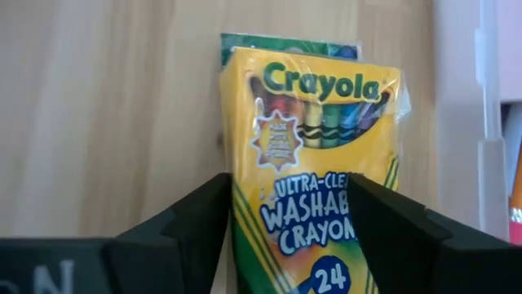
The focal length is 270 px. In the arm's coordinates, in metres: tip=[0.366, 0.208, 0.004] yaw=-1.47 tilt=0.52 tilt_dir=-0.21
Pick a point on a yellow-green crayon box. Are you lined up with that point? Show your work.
Yellow-green crayon box: at (314, 163)
Spot straight below the gripper: (285, 192)
Offset right in the image ≈ 0.006 m
Offset up in the image ≈ 0.010 m
Image right, in the arm's axes = (cos(yaw), sin(yaw)) = (cos(-1.47), sin(-1.47)) = (0.101, -0.995)
Image up, in the arm's axes = (-sin(yaw), cos(yaw)) = (0.995, 0.101)
Move = offset right × image right + offset up × image up = 0.006 × (0.101, -0.995) + 0.010 × (0.995, 0.101) = (0.011, -0.005) m
Target = tip + move = (0.366, 0.208) + (0.011, -0.005) = (0.377, 0.203) m
Distance to move = √(0.011² + (-0.005)²) = 0.012 m
Lined up (within 0.02 m)? 0.012 < 0.02, so yes
